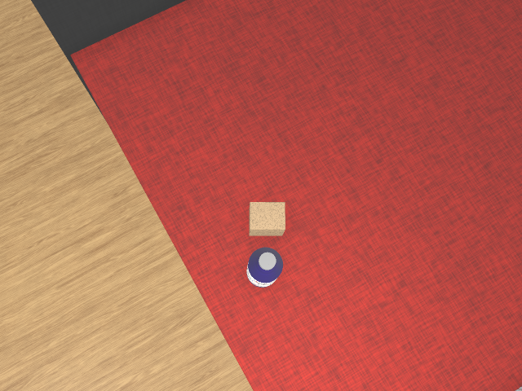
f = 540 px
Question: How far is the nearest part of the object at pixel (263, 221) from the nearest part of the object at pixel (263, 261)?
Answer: 4.4 cm

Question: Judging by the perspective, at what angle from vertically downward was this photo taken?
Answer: 14 degrees

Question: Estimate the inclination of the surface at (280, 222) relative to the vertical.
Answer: 90 degrees

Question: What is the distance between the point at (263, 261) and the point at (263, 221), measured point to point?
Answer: 14.9 cm

